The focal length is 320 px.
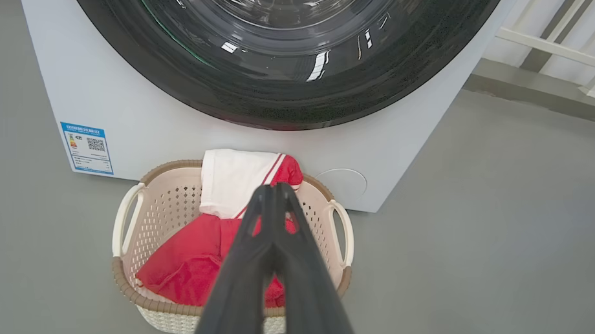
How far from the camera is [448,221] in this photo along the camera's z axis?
2.293 ft

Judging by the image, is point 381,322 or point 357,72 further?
point 381,322

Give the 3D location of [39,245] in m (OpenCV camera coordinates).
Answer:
(-0.381, 0.118, 0.453)

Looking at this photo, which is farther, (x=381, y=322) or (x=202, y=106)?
(x=381, y=322)

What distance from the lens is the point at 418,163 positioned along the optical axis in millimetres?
812

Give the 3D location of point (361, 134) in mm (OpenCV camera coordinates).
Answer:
(99, -50, 496)

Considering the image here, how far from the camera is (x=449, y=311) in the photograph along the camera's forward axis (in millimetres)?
551

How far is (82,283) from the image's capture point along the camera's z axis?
0.436 m

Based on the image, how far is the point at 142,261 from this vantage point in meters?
0.424

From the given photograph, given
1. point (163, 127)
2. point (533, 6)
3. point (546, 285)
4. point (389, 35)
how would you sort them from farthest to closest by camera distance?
point (533, 6) → point (546, 285) → point (163, 127) → point (389, 35)

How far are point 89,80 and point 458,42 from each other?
0.468 meters

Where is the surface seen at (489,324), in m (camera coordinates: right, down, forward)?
(0.317, 0.260, 0.552)

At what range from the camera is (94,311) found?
0.418 meters

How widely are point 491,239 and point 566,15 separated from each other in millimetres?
981

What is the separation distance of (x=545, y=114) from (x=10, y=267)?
5.254 feet

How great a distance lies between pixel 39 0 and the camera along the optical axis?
32.4cm

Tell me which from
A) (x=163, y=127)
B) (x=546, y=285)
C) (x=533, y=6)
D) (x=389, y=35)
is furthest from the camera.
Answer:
(x=533, y=6)

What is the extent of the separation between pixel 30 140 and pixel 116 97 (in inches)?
11.96

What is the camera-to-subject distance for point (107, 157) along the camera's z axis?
0.506m

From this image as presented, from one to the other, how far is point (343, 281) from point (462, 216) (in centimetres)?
45.2

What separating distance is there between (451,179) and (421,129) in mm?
368

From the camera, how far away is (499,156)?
93.3 cm
